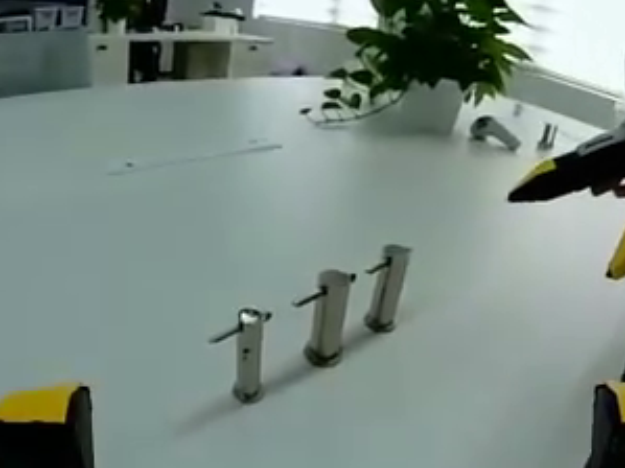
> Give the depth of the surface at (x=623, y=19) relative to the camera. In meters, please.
1.720 m
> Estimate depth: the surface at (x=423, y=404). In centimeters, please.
26.3 cm
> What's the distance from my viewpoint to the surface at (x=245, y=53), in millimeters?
3234 mm
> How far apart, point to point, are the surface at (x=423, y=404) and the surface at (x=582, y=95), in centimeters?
238.5 cm
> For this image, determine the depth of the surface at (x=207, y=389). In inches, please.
10.0 in
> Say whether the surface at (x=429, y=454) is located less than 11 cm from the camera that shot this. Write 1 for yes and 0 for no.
0
